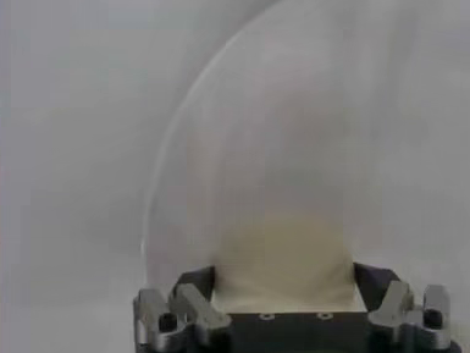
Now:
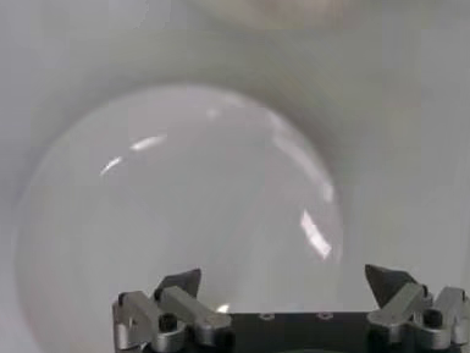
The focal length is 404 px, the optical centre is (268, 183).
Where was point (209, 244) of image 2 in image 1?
[433, 235]
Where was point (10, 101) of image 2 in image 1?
[110, 44]
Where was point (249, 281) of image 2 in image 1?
out of view
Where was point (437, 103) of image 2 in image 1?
out of view
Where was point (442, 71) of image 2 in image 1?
out of view
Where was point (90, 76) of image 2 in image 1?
out of view
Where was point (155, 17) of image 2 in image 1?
out of view
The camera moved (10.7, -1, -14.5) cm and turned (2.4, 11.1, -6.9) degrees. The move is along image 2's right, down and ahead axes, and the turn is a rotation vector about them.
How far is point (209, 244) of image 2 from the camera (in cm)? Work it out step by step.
Same point in image 1: (433, 235)
Lens distortion: small
Without the rotation = (433, 235) rotated by (-2.4, -11.1, 6.9) degrees = (340, 263)
Shift in x = 340 - 209 = 131 px
Pixels from centre = 340 - 268 = 72 px
Depth = (focal length * move right - pixels from centre * move ahead) / shift = (404 * 10.7 - 72 * (-14.5)) / 131 = (4322.8 - (-1044)) / 131 = 5366.8 / 131 = 41.0 cm
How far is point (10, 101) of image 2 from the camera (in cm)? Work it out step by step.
Same point in image 1: (110, 44)
Lens distortion: small
Without the rotation = (110, 44) rotated by (-2.4, -11.1, 6.9) degrees = (34, 26)
Shift in y = 26 - 101 = -75 px
Pixels from centre = 26 - 183 = -157 px
Depth = (focal length * move down - pixels from centre * move ahead) / shift = (404 * (-1) - (-157) * (-14.5)) / (-75) = (-404 - 2276.5) / (-75) = -2680.5 / (-75) = 35.7 cm
